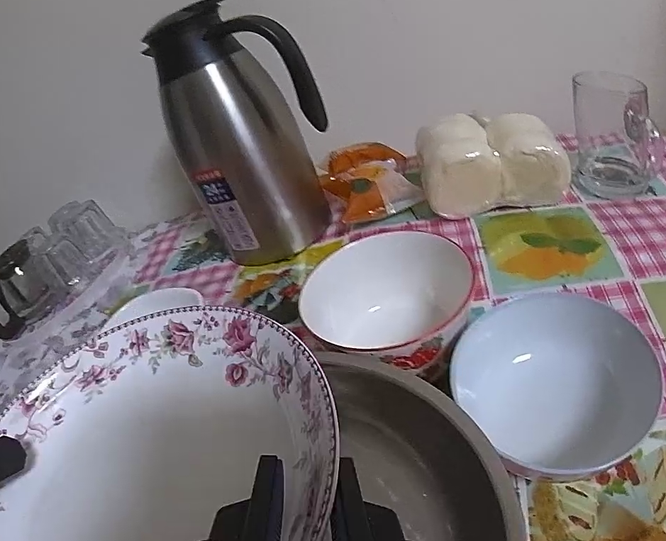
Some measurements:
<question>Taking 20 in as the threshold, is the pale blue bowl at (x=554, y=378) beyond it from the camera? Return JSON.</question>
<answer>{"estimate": false}</answer>
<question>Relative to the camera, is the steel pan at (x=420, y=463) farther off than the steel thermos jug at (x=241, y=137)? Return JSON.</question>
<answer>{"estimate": false}</answer>
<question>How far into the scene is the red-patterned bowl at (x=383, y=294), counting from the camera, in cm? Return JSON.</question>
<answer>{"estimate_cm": 32.5}</answer>
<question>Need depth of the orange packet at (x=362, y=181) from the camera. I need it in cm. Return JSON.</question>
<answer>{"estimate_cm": 44.1}</answer>
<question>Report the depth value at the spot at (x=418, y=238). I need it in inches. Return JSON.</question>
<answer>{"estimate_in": 12.0}</answer>
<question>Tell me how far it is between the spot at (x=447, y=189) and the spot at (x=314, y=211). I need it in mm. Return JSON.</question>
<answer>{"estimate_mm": 141}</answer>
